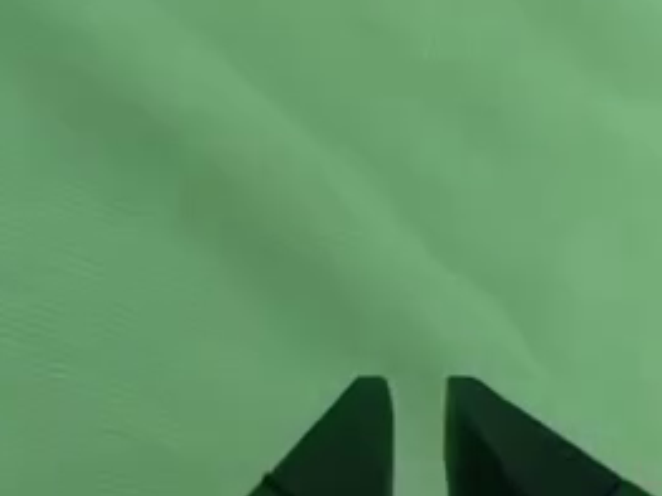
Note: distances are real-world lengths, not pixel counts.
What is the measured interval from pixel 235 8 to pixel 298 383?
7.6cm

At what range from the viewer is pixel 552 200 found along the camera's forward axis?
0.192 m

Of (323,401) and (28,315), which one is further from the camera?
(323,401)

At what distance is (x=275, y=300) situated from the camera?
16.0 cm

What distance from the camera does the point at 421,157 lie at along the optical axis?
17.8cm

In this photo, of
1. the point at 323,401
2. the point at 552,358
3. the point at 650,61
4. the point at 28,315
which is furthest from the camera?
the point at 650,61

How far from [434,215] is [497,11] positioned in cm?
5.3

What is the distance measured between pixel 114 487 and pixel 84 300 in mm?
33

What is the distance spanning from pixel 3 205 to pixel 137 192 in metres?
0.023

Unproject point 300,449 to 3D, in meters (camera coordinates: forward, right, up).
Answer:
(0.082, -0.003, -0.020)

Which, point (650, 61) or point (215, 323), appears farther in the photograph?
point (650, 61)

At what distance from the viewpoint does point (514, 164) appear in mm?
188

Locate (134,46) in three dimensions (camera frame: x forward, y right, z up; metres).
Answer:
(0.155, -0.037, 0.038)

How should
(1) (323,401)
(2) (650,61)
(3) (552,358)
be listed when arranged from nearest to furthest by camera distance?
(1) (323,401), (3) (552,358), (2) (650,61)

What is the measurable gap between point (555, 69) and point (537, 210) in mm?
36

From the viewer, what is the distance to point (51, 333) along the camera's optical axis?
14.2 centimetres

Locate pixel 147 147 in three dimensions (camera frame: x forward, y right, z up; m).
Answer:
(0.154, -0.034, 0.019)

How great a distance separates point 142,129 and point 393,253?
0.057 m

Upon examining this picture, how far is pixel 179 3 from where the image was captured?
160 millimetres

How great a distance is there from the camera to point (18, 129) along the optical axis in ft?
0.475

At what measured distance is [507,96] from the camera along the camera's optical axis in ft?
0.622

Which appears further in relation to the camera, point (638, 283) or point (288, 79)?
point (638, 283)

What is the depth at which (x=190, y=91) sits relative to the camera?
159 millimetres
